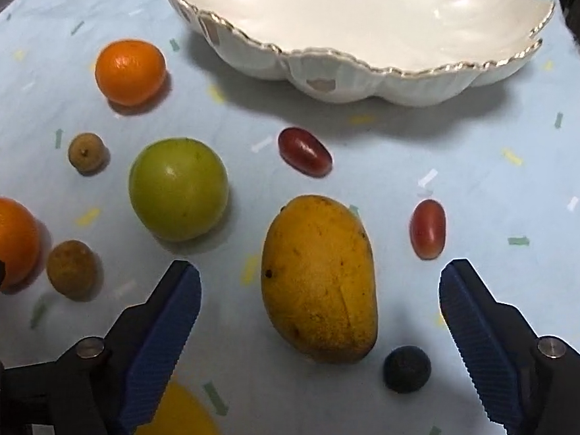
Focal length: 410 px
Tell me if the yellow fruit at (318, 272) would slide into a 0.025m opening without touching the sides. No.
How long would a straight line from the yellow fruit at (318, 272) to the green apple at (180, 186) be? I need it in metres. 0.069m.
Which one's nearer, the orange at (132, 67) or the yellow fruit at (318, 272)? The yellow fruit.
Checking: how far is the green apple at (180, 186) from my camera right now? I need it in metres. 0.168m.
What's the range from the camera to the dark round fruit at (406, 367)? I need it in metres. 0.154m.
